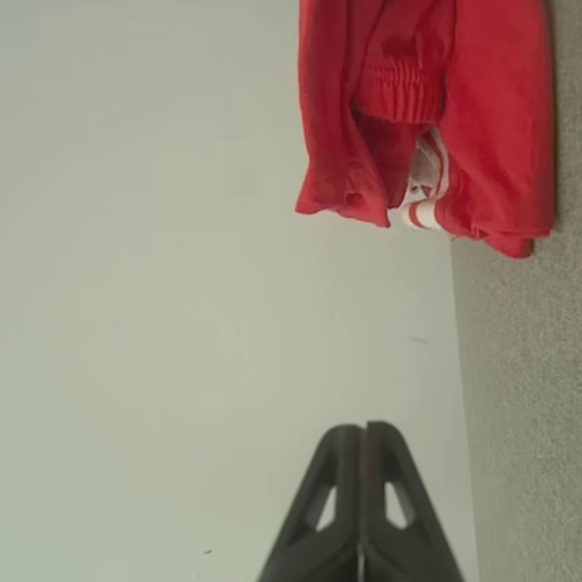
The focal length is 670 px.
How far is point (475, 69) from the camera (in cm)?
19.6
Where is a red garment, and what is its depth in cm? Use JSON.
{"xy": [424, 18], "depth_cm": 20.1}
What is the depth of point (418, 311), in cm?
57.1
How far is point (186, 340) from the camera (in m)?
0.54
